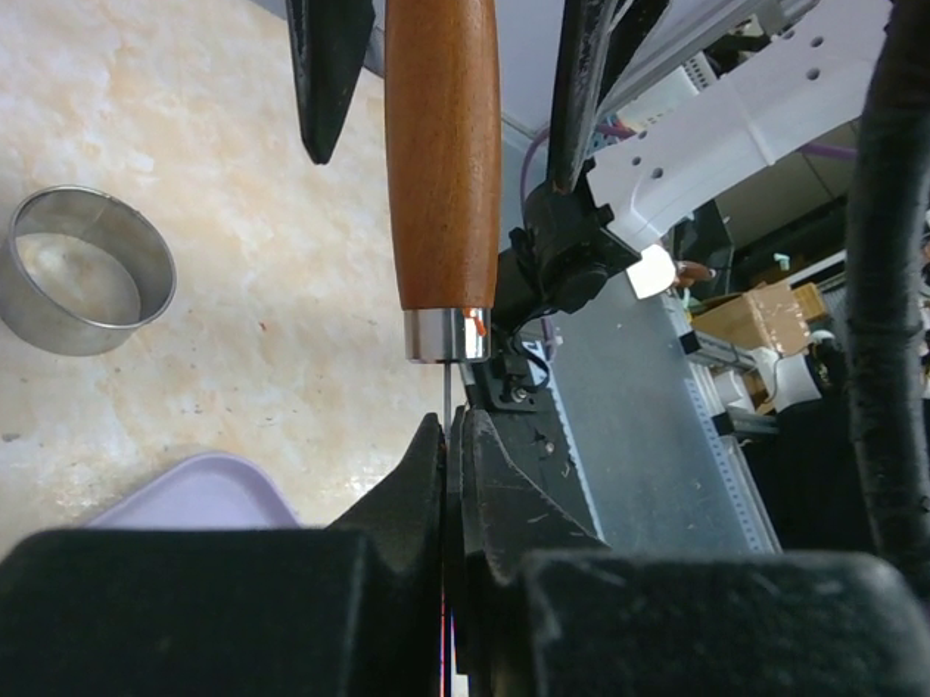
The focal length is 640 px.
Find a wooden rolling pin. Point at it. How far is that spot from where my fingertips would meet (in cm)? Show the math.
Where the fingertips would meet: at (458, 426), depth: about 14.9 cm
Wooden rolling pin: at (441, 19), depth: about 13.5 cm
Ahead = object depth - fingertip depth = 13.5 - 14.9 = -1.4 cm
Right of the fingertips: about -0.4 cm
Down from the fingertips: about -8.8 cm
Total distance = sqrt(ahead^2 + right^2 + down^2) = sqrt((-1.4)^2 + (-0.4)^2 + (-8.8)^2) = 8.9 cm
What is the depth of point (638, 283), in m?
0.88
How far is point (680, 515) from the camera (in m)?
0.68
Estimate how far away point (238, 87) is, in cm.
45.4
